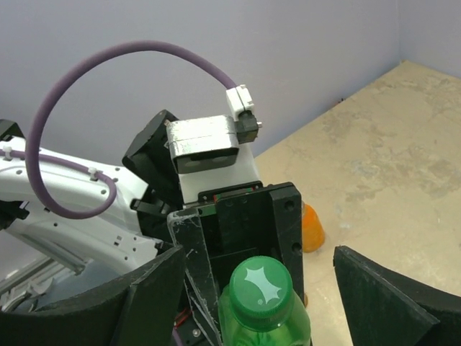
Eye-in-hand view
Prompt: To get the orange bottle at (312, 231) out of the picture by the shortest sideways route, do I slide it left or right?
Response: right

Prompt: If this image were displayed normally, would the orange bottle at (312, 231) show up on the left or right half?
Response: right

